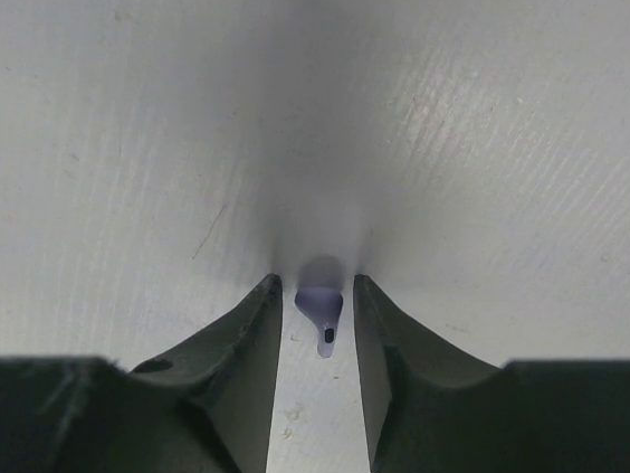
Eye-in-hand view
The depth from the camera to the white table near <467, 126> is 12.3 centimeters.
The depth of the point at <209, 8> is 11.0 centimeters.
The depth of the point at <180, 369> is 7.1 centimeters.
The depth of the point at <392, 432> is 7.0 centimeters.
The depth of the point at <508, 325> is 15.8 centimeters.
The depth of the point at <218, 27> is 11.2 centimeters.
